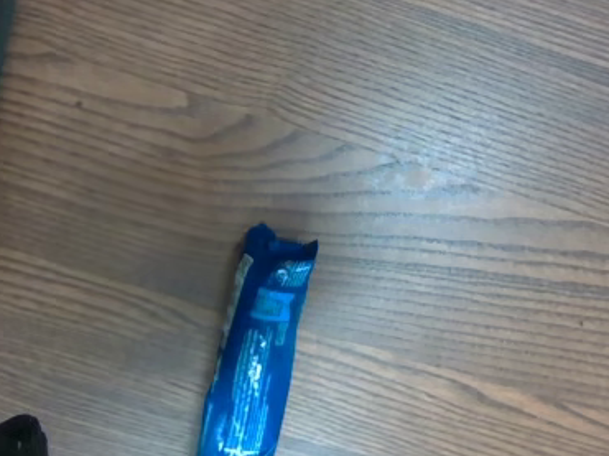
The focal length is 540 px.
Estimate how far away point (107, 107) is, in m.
0.320
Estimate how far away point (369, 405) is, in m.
0.354
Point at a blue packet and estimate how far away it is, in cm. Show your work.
Location: (247, 395)
Edge pixels: (215, 373), (289, 390)
Apparent span = √((289 - 215)² + (390 - 373)²) = 76 px
Real span ≈ 4.4 cm
Depth = focal length · real span / apparent span = 540 · 4.4 / 76 = 31.3 cm
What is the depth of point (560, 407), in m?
0.360
